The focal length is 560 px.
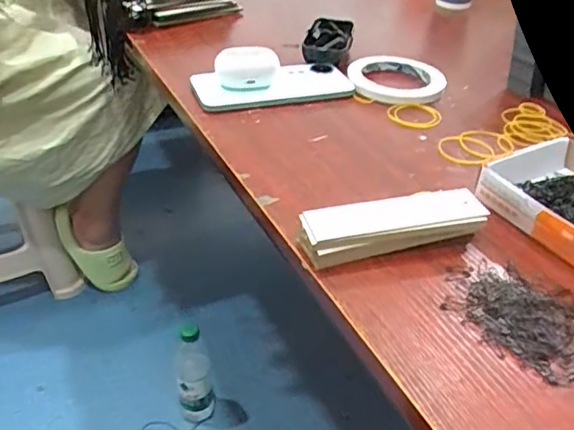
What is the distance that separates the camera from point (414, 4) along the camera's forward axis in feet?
3.67

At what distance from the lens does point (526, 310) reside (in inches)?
13.55

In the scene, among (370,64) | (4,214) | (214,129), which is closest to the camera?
(214,129)

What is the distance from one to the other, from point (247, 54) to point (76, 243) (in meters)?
0.85

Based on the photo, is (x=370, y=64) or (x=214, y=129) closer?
(x=214, y=129)

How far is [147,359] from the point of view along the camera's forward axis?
3.944ft

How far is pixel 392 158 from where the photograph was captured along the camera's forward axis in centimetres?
49.3

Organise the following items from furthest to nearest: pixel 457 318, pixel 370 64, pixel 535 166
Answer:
1. pixel 370 64
2. pixel 535 166
3. pixel 457 318

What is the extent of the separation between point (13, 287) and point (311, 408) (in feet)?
2.36

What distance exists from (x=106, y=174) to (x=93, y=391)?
1.468ft

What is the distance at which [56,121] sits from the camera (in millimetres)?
1001

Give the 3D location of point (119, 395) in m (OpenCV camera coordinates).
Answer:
(-0.340, 0.368, 1.143)

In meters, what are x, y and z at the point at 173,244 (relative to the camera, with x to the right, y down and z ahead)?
(-0.360, 0.095, 1.790)

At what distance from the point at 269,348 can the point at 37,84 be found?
0.71 meters

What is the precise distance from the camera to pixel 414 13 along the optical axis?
1.12m

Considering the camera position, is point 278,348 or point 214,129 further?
point 278,348

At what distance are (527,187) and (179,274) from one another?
1.42m

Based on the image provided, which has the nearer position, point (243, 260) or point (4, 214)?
point (4, 214)

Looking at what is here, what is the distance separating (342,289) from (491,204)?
15.5cm

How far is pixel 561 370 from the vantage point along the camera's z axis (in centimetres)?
31.2

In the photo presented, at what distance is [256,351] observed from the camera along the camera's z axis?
1243mm

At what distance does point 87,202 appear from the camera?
116.2cm

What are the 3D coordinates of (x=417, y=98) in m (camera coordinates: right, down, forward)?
(0.136, -0.122, 0.587)
